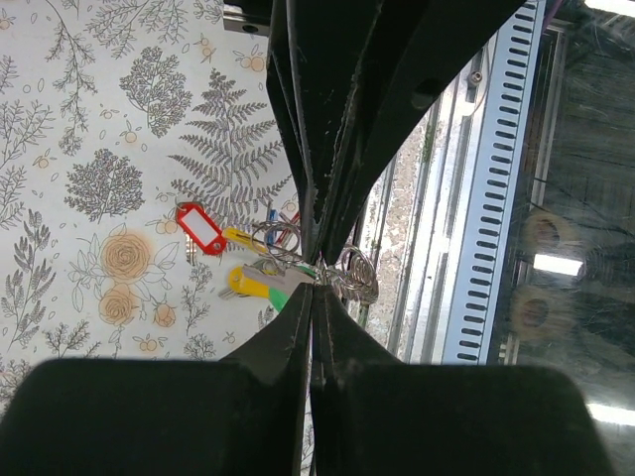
Q1. The spot at pixel (145,197) — depth? Give it in cm.
A1. About 31.5 cm.

Q2. Give me the range from the camera to the spot at pixel (273,327). Give it in cm.
A2. About 9.6 cm.

Q3. What's the distance from my viewpoint to the spot at pixel (155,32)? Give it in cm.
A3. About 32.0 cm.

Q4. What's the depth of the spot at pixel (338,211) in this frame? Give it in cm.
A4. About 13.5 cm.

Q5. does the spot at pixel (426,338) sit closer to the lens than the spot at pixel (451,15) does
Return a boolean.
A5. False

